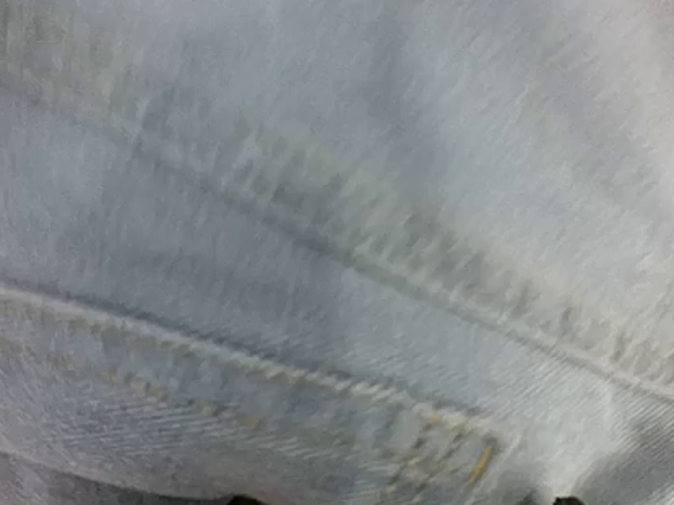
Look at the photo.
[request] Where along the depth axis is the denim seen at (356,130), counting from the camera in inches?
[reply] 3.6 inches.
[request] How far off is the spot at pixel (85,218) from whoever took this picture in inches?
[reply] 3.5 inches.
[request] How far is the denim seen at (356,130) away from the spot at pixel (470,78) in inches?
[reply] 0.9 inches.
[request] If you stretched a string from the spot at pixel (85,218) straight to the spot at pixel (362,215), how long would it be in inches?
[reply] 1.9 inches.
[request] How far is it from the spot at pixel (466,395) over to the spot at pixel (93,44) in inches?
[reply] 3.6 inches.
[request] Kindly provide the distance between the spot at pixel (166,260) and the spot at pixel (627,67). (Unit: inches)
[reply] 3.9 inches.
